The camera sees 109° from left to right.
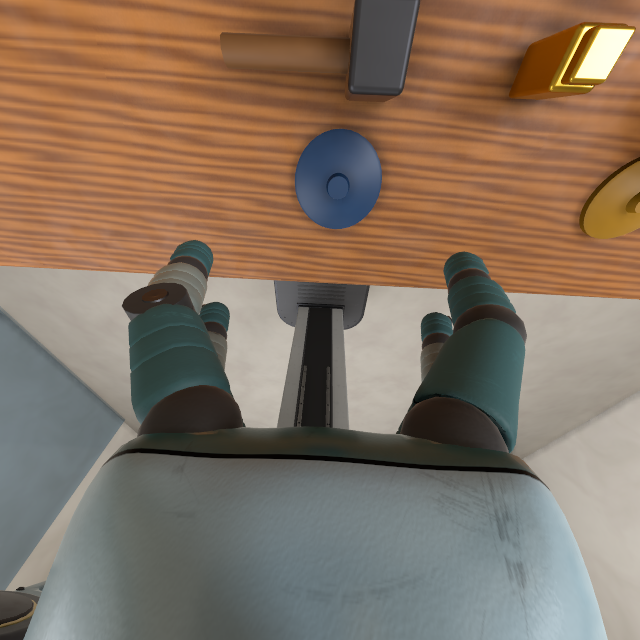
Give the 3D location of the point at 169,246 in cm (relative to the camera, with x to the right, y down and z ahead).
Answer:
(-23.0, -11.2, 34.6)

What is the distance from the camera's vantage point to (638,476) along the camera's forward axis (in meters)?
1.81

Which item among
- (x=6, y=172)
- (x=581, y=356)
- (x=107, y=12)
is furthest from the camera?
(x=581, y=356)

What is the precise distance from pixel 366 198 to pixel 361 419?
2.40 m

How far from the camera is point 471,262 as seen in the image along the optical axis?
99 mm

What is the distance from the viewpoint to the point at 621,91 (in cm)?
22.2

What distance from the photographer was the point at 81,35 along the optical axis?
0.21 m

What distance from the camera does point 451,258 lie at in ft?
0.36

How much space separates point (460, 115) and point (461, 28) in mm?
61

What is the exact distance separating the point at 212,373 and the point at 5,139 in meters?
0.47

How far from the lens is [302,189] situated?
0.28m

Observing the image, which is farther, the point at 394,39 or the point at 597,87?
the point at 597,87

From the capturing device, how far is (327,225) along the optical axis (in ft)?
1.01

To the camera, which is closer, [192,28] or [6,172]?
[192,28]

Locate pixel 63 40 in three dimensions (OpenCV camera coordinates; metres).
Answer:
(-0.244, -0.266, 0.216)

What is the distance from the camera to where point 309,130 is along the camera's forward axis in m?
0.25

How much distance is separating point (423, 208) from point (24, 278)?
219.7cm

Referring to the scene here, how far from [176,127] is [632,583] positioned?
3.85 metres

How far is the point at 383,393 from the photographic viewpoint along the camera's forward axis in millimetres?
2011

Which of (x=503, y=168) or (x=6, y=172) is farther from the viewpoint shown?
(x=6, y=172)

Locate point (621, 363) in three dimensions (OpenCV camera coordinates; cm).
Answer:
(217.1, 31.3, 163.4)

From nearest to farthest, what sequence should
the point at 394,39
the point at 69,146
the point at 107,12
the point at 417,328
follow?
the point at 394,39 < the point at 107,12 < the point at 69,146 < the point at 417,328

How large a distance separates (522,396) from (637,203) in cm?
231.7
